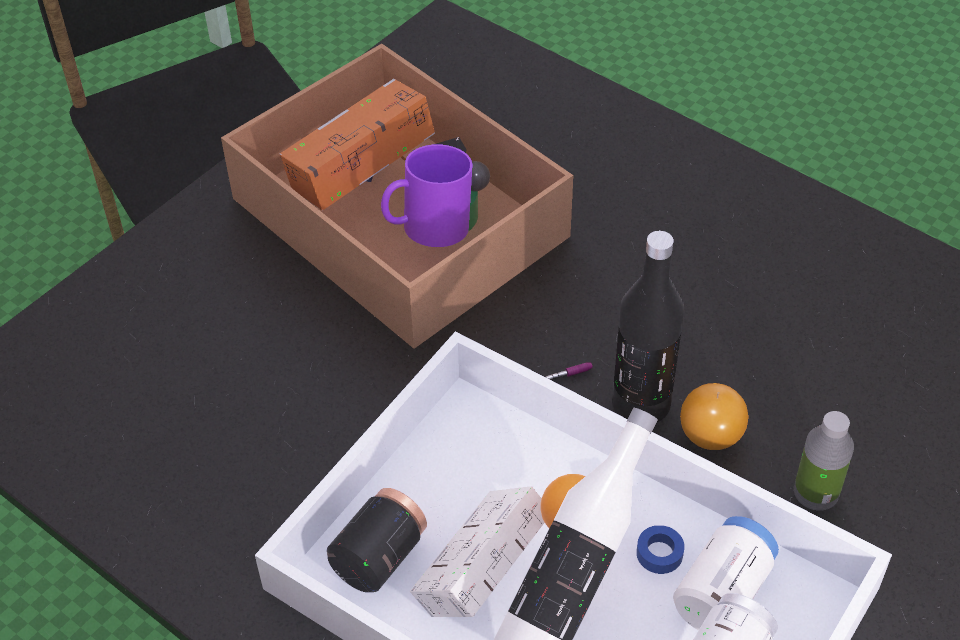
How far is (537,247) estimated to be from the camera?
6.633 feet

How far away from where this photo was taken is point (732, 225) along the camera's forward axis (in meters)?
2.082

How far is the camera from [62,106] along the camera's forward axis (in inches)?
144.82

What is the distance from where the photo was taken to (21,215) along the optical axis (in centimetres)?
342.4

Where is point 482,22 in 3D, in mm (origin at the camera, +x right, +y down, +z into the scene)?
(4, -492, 2396)

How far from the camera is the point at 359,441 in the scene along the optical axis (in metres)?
1.747

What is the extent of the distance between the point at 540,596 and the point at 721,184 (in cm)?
82.9

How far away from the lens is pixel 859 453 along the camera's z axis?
1.817 meters

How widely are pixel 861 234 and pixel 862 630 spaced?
638 millimetres

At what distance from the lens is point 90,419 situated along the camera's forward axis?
6.130 feet

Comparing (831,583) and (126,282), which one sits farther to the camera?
(126,282)

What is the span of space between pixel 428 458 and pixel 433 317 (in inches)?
8.25

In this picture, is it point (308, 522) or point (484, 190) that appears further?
point (484, 190)

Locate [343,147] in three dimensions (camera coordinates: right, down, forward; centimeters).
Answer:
(-18.7, -23.6, 198.5)

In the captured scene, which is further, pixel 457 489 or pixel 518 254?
pixel 518 254

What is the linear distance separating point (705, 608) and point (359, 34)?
2.557 m

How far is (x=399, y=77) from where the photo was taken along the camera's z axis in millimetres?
2174

